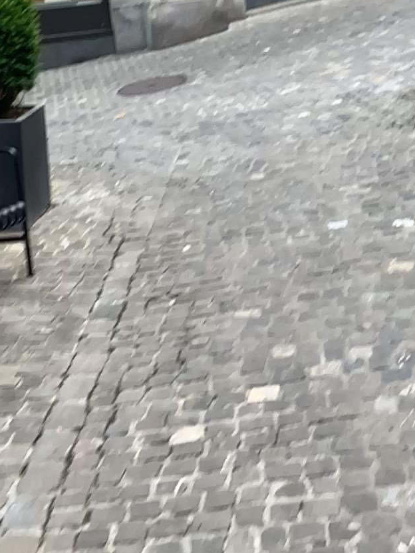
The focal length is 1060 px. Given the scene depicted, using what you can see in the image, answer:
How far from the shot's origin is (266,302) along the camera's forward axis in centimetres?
433

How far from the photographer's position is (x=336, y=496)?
2864 millimetres

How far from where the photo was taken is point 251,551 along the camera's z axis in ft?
8.84

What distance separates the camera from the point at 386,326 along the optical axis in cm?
389

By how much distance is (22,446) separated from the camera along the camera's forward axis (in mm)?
3455

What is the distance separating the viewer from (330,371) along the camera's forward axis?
360 centimetres

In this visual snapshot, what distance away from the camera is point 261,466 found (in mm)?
3081
